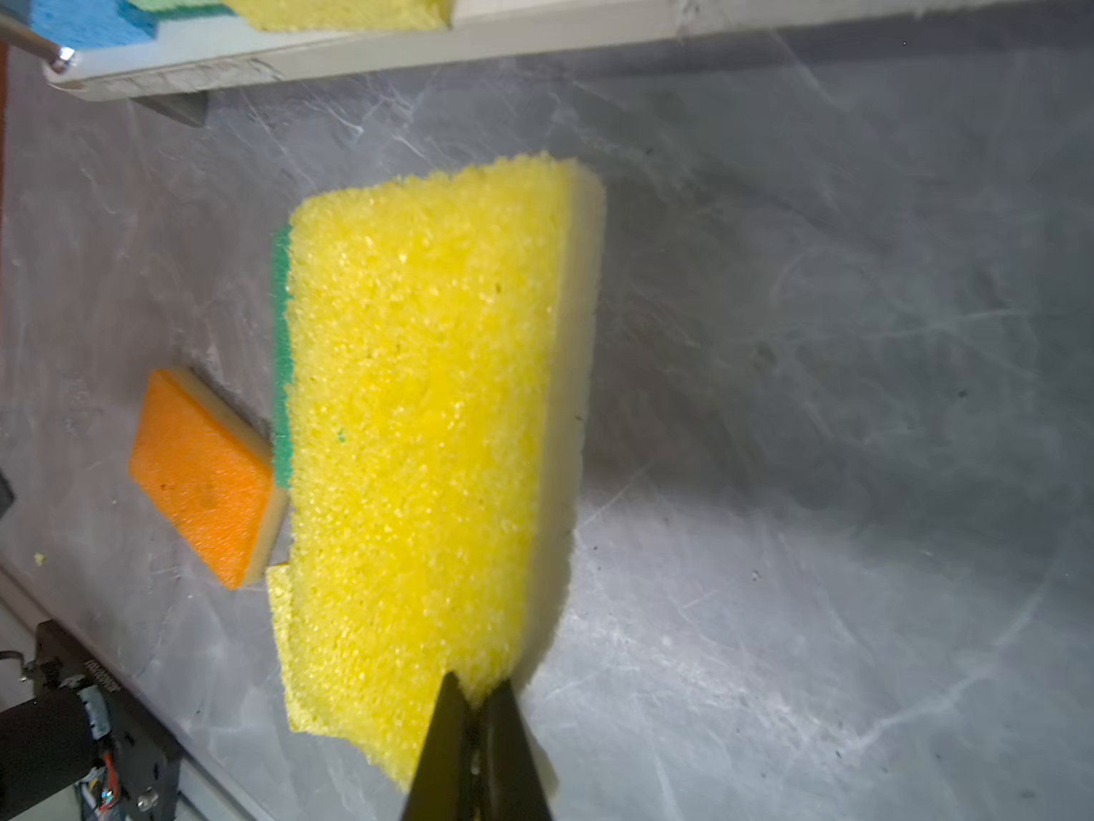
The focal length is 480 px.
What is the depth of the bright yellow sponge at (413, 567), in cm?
9.2
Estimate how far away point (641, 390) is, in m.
0.169
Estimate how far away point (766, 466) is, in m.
0.151
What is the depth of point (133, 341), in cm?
33.5
